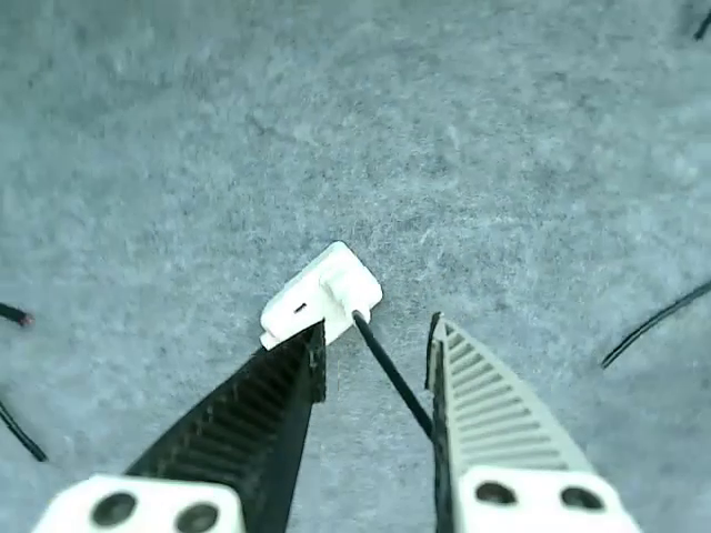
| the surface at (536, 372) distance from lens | 24.3 cm. |
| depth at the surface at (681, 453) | 25.7 cm. |
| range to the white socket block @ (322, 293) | 21.5 cm. |
